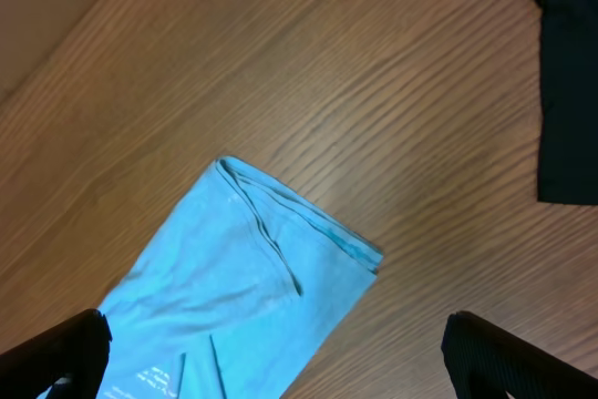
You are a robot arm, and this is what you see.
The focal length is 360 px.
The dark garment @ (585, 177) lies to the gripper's right.
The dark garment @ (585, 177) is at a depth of 28.3 cm.
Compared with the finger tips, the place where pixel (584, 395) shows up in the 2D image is lower.
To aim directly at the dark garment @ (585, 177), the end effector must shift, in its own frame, down.
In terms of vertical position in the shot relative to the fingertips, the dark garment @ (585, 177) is further up.
